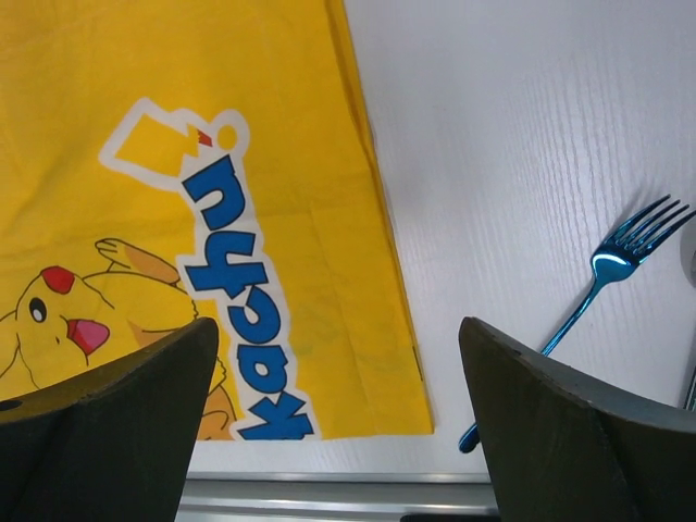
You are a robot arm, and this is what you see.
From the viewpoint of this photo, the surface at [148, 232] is 328 millimeters away.
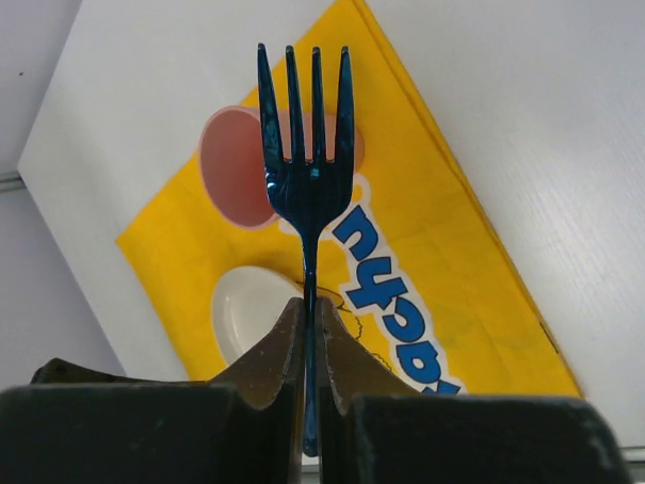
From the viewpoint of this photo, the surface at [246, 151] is 343 millimeters away.
